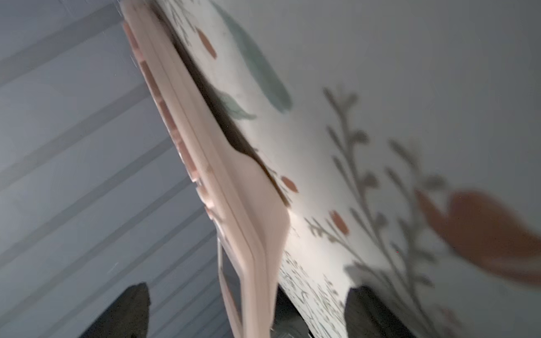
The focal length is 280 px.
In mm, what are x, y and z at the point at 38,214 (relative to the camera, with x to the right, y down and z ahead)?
(-172, 31, 198)

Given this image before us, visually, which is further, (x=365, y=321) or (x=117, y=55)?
(x=117, y=55)

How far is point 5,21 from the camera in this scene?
127 mm

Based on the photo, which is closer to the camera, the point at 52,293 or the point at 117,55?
the point at 117,55

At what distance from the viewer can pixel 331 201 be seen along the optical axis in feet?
0.258

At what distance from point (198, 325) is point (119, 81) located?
1.511 ft

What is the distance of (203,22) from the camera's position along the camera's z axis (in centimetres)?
7.7

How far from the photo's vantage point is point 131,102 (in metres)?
0.195

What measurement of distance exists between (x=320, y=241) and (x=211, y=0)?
0.086 meters

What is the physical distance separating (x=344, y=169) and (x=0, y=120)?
19.7 centimetres

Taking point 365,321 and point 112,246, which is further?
point 112,246

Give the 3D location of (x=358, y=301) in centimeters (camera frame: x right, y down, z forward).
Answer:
(2.7, 3.8, 9.4)

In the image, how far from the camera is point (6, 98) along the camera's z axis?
146 mm

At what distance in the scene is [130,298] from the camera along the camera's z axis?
0.087m

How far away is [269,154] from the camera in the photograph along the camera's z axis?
99 millimetres

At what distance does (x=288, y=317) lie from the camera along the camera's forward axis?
1.359ft

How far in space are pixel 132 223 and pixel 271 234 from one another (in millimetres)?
205

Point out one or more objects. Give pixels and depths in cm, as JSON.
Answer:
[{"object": "pink calculator", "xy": [239, 243], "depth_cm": 10.2}]
